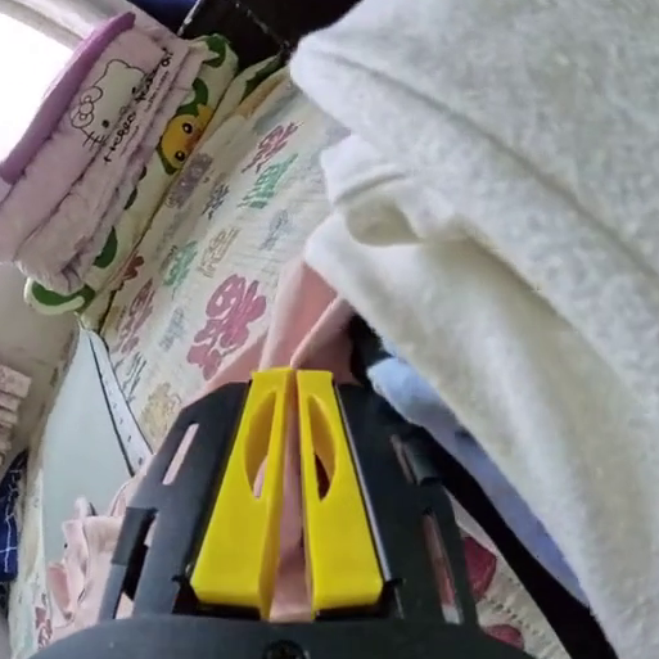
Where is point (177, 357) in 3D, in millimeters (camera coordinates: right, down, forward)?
(-336, 57, 761)

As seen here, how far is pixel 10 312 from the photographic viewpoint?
1865 mm

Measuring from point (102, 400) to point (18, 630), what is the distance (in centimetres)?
135.8

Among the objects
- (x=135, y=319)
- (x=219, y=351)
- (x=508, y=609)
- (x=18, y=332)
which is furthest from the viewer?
(x=18, y=332)

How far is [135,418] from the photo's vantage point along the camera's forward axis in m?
0.79

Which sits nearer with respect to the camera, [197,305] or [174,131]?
[197,305]

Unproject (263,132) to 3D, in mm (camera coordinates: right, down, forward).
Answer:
(-195, -640, 1087)

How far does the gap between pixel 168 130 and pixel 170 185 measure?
0.24 metres

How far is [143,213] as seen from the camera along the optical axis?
138.4 centimetres

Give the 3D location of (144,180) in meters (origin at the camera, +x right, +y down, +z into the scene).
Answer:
(-0.746, -0.645, 1.340)

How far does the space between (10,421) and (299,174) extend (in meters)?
2.63

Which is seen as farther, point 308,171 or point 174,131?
point 174,131

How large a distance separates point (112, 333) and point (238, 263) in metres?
0.84

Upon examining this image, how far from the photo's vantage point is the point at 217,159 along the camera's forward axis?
4.222 feet

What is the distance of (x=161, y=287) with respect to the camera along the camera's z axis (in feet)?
3.45

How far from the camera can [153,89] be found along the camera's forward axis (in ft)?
3.98

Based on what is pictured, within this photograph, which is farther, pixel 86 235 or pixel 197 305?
pixel 86 235

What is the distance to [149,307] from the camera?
1.05 meters

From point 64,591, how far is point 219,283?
0.88 metres

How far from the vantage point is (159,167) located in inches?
53.58

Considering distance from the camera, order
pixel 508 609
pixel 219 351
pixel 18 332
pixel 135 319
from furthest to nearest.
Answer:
pixel 18 332 → pixel 135 319 → pixel 219 351 → pixel 508 609

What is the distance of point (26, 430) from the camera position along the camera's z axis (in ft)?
6.69

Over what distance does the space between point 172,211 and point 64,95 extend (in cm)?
66.0
